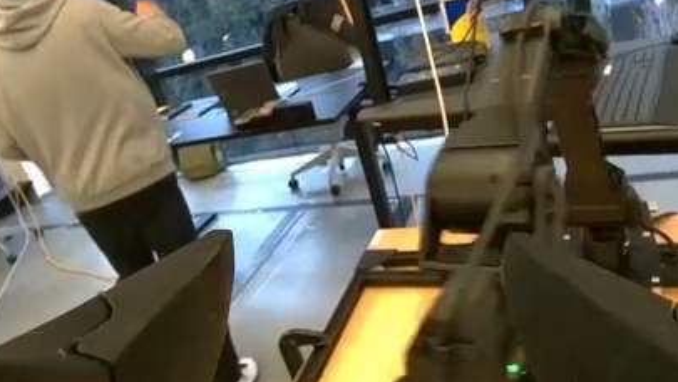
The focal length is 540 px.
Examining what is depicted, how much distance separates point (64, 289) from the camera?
323.8 cm

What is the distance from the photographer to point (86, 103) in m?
1.497

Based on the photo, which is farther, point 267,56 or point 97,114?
point 267,56

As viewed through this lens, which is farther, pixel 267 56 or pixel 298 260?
pixel 267 56

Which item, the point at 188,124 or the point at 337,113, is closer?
the point at 337,113

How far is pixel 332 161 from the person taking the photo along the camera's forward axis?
11.749ft

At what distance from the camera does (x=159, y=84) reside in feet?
14.458

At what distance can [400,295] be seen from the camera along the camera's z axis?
0.866 metres

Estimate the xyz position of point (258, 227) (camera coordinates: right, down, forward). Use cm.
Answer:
(-49.9, 21.8, 334.2)

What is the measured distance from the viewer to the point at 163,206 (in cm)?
170.1

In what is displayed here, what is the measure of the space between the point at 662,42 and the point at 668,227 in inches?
29.67

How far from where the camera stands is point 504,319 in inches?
11.90

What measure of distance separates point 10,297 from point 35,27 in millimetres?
2526

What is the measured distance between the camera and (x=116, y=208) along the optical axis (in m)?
1.626

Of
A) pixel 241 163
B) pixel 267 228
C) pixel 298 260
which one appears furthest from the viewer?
pixel 241 163

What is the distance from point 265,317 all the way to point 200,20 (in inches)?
99.93

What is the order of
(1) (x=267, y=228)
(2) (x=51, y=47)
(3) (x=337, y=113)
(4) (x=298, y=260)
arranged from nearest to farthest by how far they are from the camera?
(2) (x=51, y=47) < (3) (x=337, y=113) < (4) (x=298, y=260) < (1) (x=267, y=228)

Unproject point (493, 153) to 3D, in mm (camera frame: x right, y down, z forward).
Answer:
(95, -24, 341)

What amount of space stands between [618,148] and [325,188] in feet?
8.638

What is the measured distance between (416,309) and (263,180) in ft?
10.774

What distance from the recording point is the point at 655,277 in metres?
0.726

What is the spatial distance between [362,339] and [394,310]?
7.2cm

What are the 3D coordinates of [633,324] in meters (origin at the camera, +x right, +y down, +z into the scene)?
(0.037, 0.017, 0.071)
